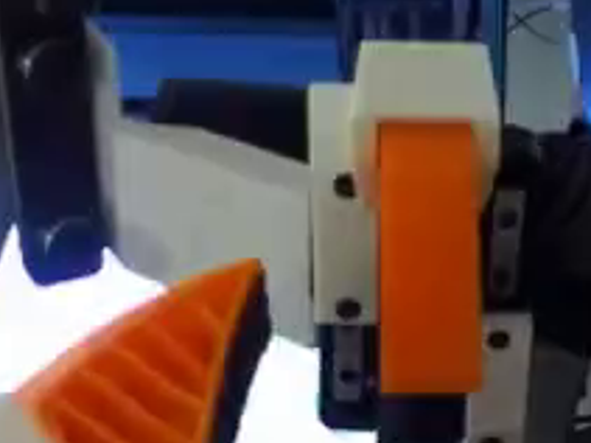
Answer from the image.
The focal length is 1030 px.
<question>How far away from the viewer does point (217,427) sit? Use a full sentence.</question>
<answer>From the look of it, point (217,427) is 14.0 cm from the camera.</answer>
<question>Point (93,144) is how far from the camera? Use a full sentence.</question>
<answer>The distance between the lens and point (93,144) is 39.1 cm.</answer>
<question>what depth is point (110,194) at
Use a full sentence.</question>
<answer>The distance from the camera to point (110,194) comes out to 39.5 cm.</answer>
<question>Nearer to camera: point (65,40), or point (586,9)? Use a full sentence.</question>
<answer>Comparing point (65,40) and point (586,9), the smaller distance from the camera belongs to point (65,40).</answer>
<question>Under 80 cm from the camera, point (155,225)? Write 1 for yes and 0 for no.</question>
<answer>1</answer>
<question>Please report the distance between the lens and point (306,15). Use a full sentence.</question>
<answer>The depth of point (306,15) is 339.1 cm.</answer>
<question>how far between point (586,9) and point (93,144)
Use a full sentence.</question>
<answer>The direct distance between point (586,9) and point (93,144) works out to 89.1 cm.</answer>
